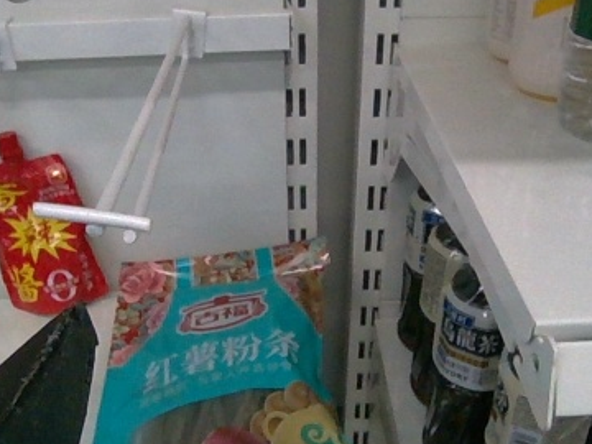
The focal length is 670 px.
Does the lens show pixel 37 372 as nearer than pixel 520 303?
Yes

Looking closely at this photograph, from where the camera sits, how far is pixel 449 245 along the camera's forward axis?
0.503 m

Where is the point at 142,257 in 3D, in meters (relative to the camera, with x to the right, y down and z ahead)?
(-0.147, 0.034, 0.638)

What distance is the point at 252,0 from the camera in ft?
1.686

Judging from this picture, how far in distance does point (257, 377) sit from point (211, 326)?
0.081 meters

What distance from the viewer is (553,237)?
12.15 inches

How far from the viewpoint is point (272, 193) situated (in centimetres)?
62.1

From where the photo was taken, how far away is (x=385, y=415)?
0.637m

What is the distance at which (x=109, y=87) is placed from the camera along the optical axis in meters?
0.539

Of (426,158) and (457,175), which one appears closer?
(457,175)

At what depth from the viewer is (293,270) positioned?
0.620 m

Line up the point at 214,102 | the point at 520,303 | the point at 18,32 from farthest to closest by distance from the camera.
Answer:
the point at 214,102 → the point at 18,32 → the point at 520,303

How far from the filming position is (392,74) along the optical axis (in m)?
0.544

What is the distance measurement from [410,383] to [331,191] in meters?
0.196

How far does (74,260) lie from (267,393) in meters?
0.239

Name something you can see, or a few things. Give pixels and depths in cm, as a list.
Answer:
- red pouch [32, 237]: 59.0 cm
- teal snack bag [229, 434]: 44.7 cm

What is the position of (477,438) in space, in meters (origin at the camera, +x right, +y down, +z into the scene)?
(0.138, 0.165, 0.512)

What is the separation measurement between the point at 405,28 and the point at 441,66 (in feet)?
0.204
